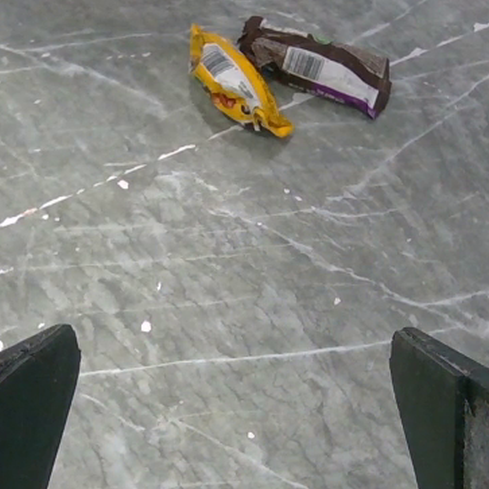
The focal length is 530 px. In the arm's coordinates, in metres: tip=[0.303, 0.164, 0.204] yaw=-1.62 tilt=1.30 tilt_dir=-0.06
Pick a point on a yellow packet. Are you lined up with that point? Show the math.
Yellow packet: at (239, 90)
Where the gripper would land if lowered straight down: (228, 426)
Error right in the picture ≈ 0.001 m
Error up in the picture ≈ 0.232 m
Picture right, in the arm's axes = (cos(yaw), sin(yaw)) = (cos(-1.62), sin(-1.62)) = (-0.049, -0.999)
Picture up, in the arm's axes = (-sin(yaw), cos(yaw)) = (0.999, -0.049)
Move = error right × picture right + error up × picture up = 0.001 × (-0.049, -0.999) + 0.232 × (0.999, -0.049) = (0.232, -0.012) m
Target = tip + move = (0.303, 0.164) + (0.232, -0.012) = (0.535, 0.152) m
Distance to move = √(0.232² + (-0.012)²) = 0.232 m
Lined up (within 0.02 m)? 0.232 ≥ 0.02, so no
